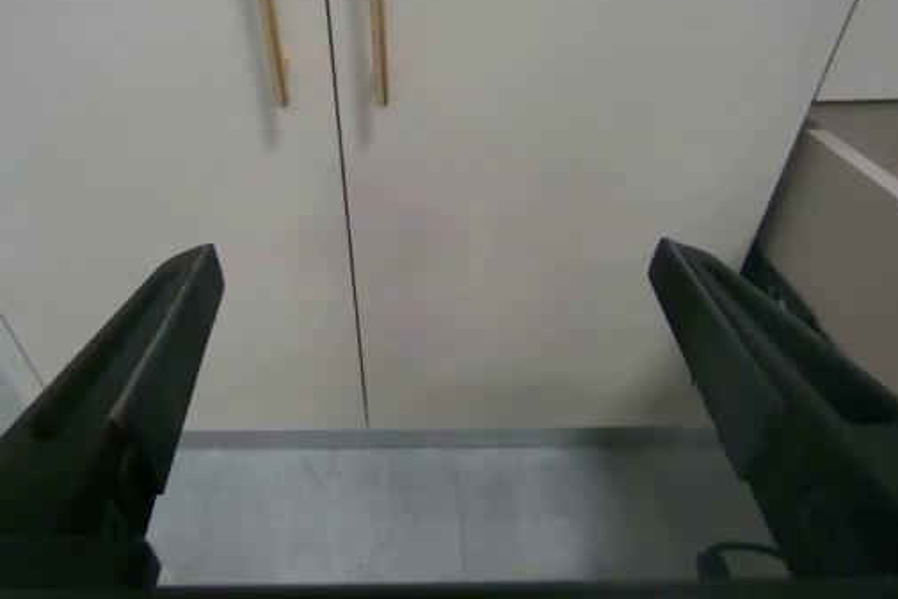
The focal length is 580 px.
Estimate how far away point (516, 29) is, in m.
0.453
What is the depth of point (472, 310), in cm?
63.6
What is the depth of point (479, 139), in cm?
51.0
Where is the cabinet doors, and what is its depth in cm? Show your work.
Pixel: (543, 191)
Edges: (349, 193), (770, 193)
Apparent size = 770 − 349 = 421 px
Actual size ≈ 40.2 cm
Distance from the camera = focal length × actual size ÷ apparent size = 580 × 40.2 ÷ 421 = 55.4 cm
